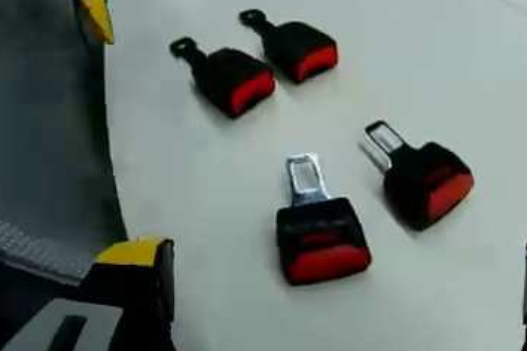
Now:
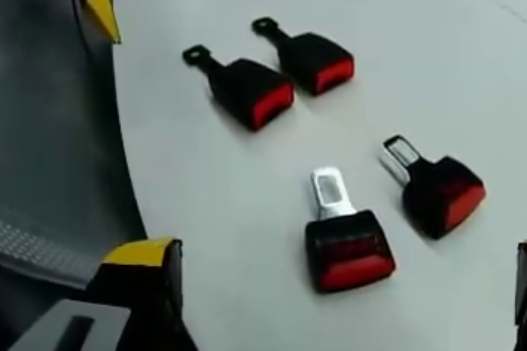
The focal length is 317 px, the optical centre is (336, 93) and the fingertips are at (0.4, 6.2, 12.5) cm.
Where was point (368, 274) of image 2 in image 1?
[342, 265]
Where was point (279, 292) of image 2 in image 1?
[250, 282]
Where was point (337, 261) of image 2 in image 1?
[309, 250]
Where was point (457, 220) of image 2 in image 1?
[443, 211]
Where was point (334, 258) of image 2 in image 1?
[306, 247]
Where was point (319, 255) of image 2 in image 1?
[290, 243]
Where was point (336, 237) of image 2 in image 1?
[309, 225]
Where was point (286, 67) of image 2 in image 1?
[269, 56]
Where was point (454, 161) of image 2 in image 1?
[439, 147]
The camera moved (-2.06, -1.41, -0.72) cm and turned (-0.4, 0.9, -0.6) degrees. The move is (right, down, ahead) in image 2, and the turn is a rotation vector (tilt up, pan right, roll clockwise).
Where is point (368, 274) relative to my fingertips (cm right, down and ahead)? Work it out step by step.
Match in image 1: (342, 265)
Lens distortion: too large to triangulate
Estimated depth ≈ 17.6 cm
Right of the camera ≈ 2.0 cm
Down from the camera ≈ 11.5 cm
From the fingertips = (right, down, depth) − fingertips = (2.0, 11.5, 17.6) − (0.4, 6.2, 12.5) = (1.6, 5.3, 5.1) cm
Between the fingers? no
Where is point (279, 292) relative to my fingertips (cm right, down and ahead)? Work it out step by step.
Match in image 1: (250, 282)
Lens distortion: too large to triangulate
Estimated depth ≈ 17.7 cm
Right of the camera ≈ -3.8 cm
Down from the camera ≈ 13.2 cm
From the fingertips = (right, down, depth) − fingertips = (-3.8, 13.2, 17.7) − (0.4, 6.2, 12.5) = (-4.2, 7.0, 5.2) cm
Between the fingers? no
